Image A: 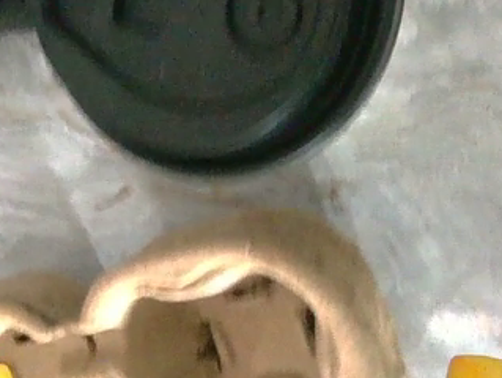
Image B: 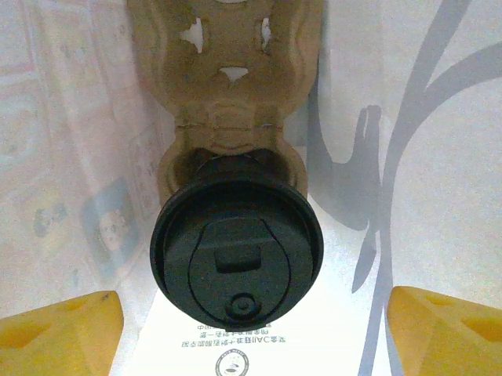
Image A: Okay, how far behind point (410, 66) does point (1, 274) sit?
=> around 3.7 inches
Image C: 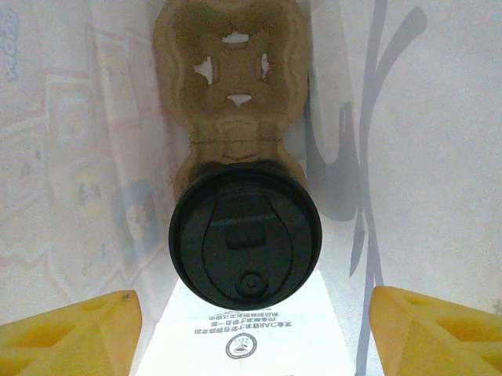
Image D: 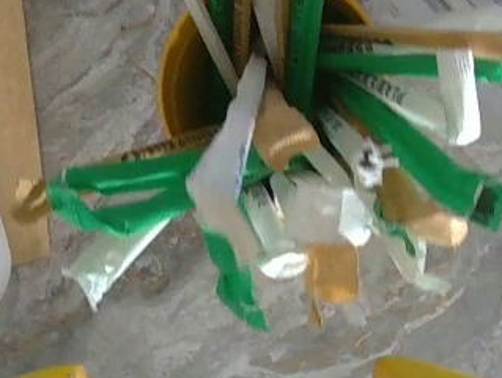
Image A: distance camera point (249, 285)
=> around 9.3 inches
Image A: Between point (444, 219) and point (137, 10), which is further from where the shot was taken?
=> point (444, 219)
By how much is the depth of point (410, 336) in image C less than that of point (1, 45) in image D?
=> 10.8 inches
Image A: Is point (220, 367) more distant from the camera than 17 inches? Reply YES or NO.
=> NO
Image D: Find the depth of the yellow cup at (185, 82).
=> around 10.2 inches
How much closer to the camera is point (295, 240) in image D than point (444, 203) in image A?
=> 3.2 inches
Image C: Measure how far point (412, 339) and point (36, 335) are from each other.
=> around 3.4 inches
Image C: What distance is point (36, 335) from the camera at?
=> around 2.8 inches
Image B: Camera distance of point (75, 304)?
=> around 3.2 inches
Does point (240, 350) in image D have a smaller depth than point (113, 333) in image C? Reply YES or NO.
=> NO
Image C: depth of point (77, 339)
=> around 2.5 inches
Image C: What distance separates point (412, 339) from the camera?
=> around 2.8 inches
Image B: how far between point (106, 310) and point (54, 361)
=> around 0.8 inches
